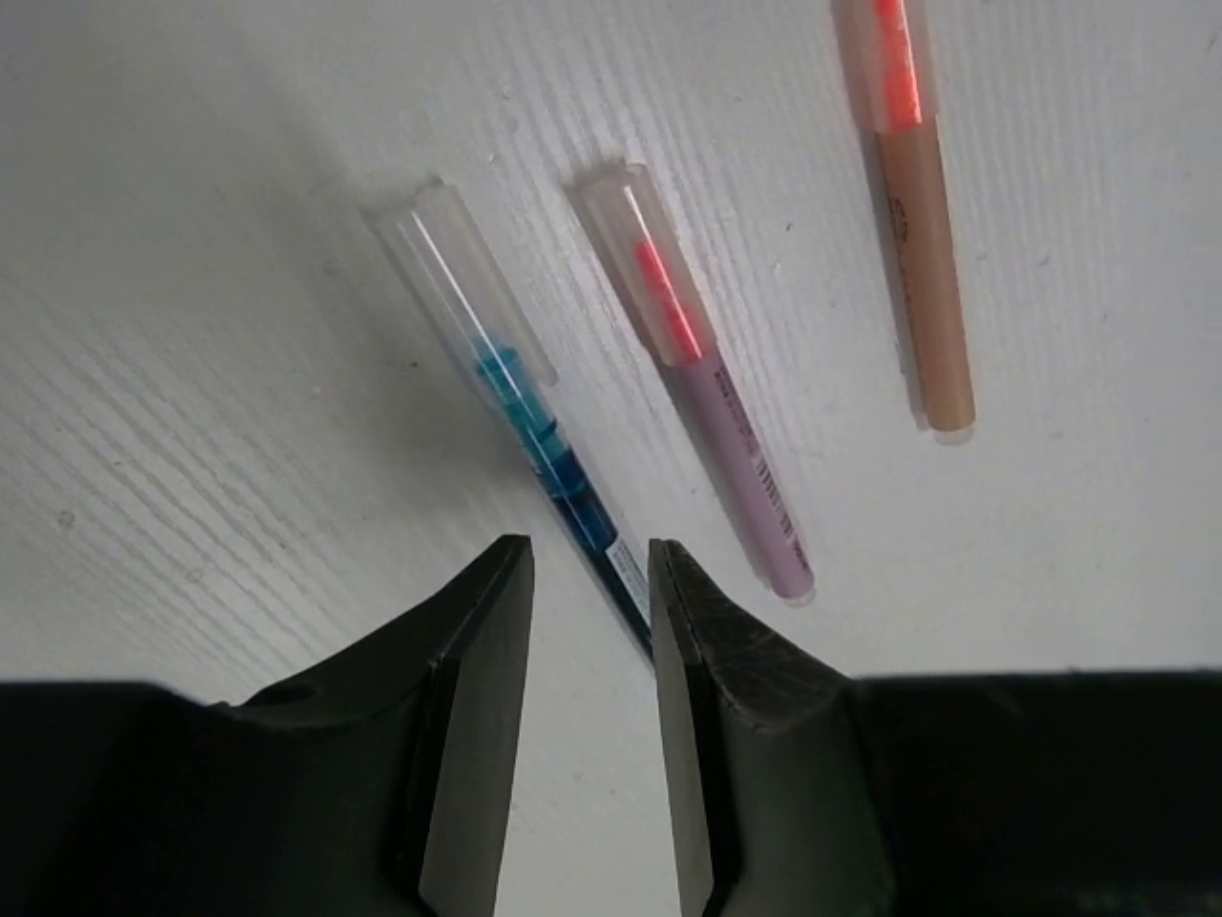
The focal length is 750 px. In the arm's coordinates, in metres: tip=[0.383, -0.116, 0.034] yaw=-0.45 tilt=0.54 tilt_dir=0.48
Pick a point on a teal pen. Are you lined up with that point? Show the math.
Teal pen: pixel (443, 258)
Spot straight below the gripper: (563, 511)
Error right in the image ≈ -0.020 m
Error up in the image ≈ 0.055 m
Image right, in the arm's axes = (cos(yaw), sin(yaw)) = (cos(-0.45), sin(-0.45)) = (0.900, -0.435)
Image up, in the arm's axes = (-sin(yaw), cos(yaw)) = (0.435, 0.900)
Move = error right × image right + error up × image up = -0.020 × (0.900, -0.435) + 0.055 × (0.435, 0.900) = (0.006, 0.058) m
Goal = tip + move = (0.383, -0.116) + (0.006, 0.058) = (0.389, -0.058) m
Length of the move = √(0.006² + 0.058²) = 0.058 m
Lined up (within 0.02 m)? 0.058 ≥ 0.02, so no
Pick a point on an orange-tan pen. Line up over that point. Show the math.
Orange-tan pen: pixel (892, 33)
Spot straight below the gripper: (563, 511)
Error right in the image ≈ 0.066 m
Error up in the image ≈ 0.091 m
Image right, in the arm's axes = (cos(yaw), sin(yaw)) = (cos(-0.45), sin(-0.45)) = (0.900, -0.435)
Image up, in the arm's axes = (-sin(yaw), cos(yaw)) = (0.435, 0.900)
Move = error right × image right + error up × image up = 0.066 × (0.900, -0.435) + 0.091 × (0.435, 0.900) = (0.099, 0.053) m
Goal = tip + move = (0.383, -0.116) + (0.099, 0.053) = (0.482, -0.063) m
Length of the move = √(0.099² + 0.053²) = 0.112 m
Lined up already (within 0.02 m)? 0.112 ≥ 0.02, so no
